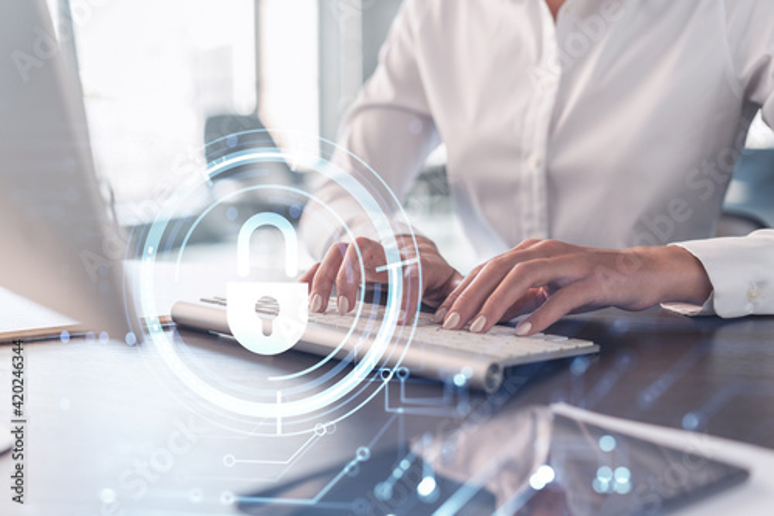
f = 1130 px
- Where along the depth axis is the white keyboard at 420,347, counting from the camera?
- 65.0 cm
